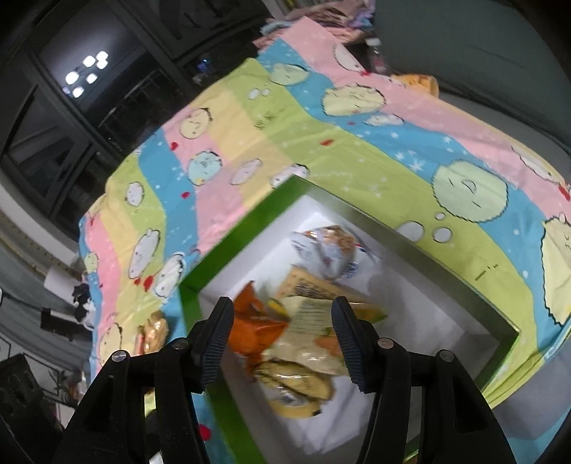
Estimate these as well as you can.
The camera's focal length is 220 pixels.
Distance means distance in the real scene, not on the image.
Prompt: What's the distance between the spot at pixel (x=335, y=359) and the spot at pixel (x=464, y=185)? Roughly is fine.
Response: about 27 centimetres

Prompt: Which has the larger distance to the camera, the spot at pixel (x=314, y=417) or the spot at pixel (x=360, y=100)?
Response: the spot at pixel (x=360, y=100)

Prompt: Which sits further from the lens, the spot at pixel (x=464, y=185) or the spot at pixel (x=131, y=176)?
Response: the spot at pixel (x=131, y=176)

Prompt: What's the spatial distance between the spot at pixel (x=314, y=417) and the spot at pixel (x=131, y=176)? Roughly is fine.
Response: about 75 centimetres

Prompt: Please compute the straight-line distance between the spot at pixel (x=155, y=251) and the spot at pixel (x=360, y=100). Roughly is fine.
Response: about 65 centimetres

